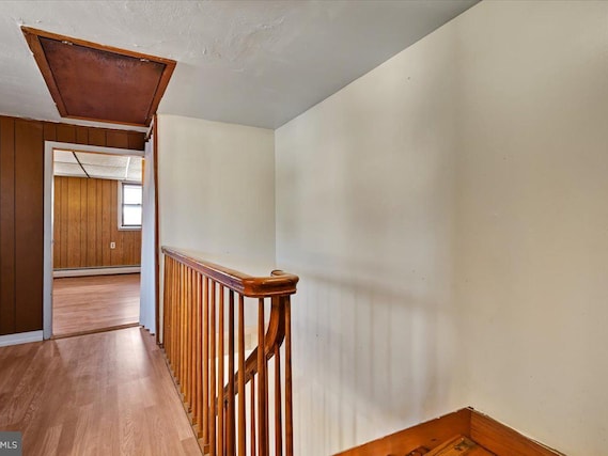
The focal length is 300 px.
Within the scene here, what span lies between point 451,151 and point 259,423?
1.45 metres

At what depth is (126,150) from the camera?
3195mm

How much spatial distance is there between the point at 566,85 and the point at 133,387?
2.75 m

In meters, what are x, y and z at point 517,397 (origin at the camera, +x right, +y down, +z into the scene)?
(0.87, 0.70, 1.28)

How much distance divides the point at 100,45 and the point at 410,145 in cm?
180

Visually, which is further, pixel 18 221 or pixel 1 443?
pixel 18 221

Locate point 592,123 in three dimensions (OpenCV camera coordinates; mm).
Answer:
(983, -358, 1082)

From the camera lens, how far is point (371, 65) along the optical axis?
1914 millimetres

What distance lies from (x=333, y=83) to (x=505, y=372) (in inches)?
77.0

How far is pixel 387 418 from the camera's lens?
1.85m

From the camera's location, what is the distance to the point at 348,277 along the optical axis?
2208 millimetres

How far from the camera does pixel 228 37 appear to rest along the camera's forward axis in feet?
5.19

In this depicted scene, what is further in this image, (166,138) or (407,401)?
(166,138)

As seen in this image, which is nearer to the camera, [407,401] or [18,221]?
[407,401]

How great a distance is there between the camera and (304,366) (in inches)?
105

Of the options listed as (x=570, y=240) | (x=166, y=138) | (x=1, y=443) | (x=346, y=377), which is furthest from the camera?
(x=166, y=138)

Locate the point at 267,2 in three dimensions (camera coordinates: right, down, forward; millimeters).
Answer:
(-165, -1004, 1336)

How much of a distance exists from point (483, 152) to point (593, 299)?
69cm

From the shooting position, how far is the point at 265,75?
202cm

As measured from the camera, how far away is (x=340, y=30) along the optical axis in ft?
5.11

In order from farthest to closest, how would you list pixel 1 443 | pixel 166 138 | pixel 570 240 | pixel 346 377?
pixel 166 138 → pixel 346 377 → pixel 1 443 → pixel 570 240

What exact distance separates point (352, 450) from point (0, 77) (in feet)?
10.2

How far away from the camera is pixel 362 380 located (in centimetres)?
204
